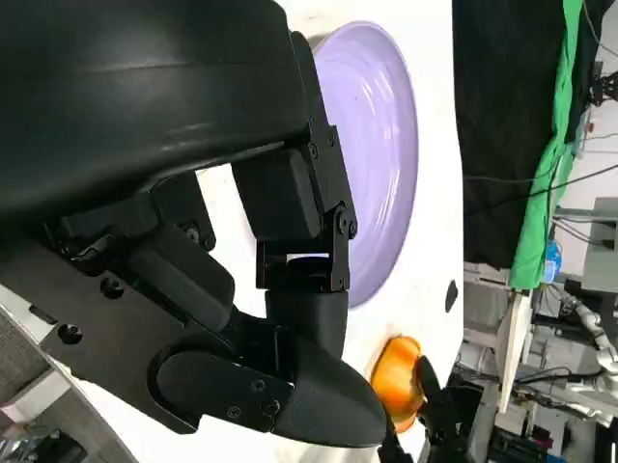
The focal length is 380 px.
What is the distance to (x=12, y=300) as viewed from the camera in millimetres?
136

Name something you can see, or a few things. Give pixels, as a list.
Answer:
- plate (381, 145)

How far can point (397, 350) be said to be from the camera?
0.44m

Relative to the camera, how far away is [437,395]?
1.350 feet

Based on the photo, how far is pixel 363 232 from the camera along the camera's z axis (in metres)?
0.33

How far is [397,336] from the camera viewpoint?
48.0 centimetres

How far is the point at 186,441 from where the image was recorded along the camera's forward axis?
0.699 feet
